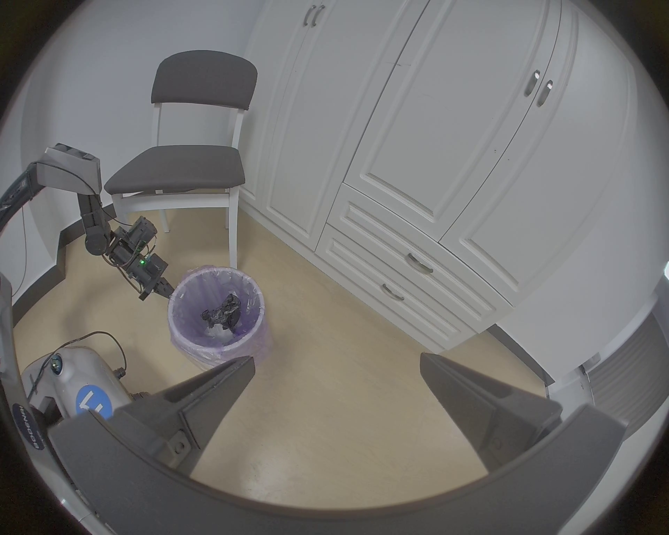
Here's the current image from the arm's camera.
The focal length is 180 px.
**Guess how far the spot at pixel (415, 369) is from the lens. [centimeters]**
70cm

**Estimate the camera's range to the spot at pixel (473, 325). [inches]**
24in

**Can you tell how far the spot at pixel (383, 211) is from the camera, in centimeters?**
60cm

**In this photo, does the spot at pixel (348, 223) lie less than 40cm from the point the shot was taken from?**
Nope

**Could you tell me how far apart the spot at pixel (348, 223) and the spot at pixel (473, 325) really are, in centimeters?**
66cm

